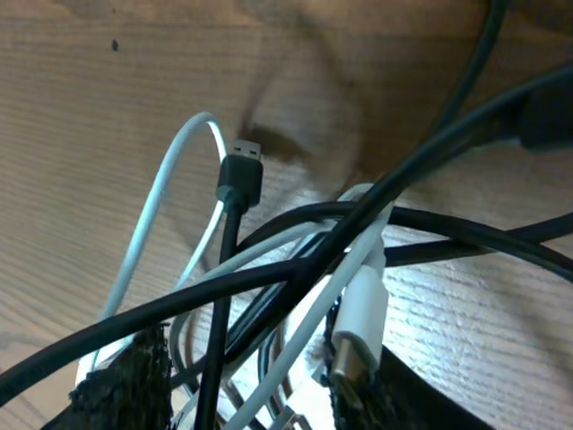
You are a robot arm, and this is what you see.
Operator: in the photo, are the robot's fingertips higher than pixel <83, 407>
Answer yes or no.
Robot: Yes.
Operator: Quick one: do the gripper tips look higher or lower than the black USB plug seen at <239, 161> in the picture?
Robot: Lower.
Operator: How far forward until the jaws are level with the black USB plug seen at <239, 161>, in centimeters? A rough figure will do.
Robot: Approx. 6 centimeters.
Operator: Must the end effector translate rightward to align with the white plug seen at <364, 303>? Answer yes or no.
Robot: Yes
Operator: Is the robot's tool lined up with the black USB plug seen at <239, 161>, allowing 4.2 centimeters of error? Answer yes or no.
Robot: Yes
